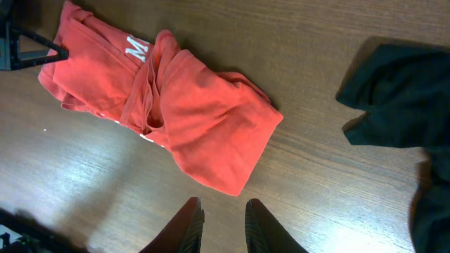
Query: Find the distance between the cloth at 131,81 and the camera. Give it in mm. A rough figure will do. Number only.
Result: 359
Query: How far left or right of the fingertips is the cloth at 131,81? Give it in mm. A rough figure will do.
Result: 146 to the left
